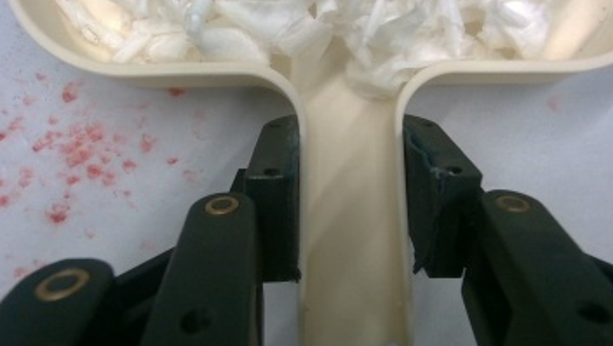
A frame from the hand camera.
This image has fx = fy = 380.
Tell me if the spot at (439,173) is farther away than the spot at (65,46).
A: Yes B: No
B: No
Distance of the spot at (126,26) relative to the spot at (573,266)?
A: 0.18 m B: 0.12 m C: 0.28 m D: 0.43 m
B: 0.12 m
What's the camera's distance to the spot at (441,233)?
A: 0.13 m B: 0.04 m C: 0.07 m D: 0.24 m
C: 0.07 m
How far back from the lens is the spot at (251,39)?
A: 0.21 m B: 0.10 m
B: 0.10 m
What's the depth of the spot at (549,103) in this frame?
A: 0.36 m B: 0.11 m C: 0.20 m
B: 0.11 m
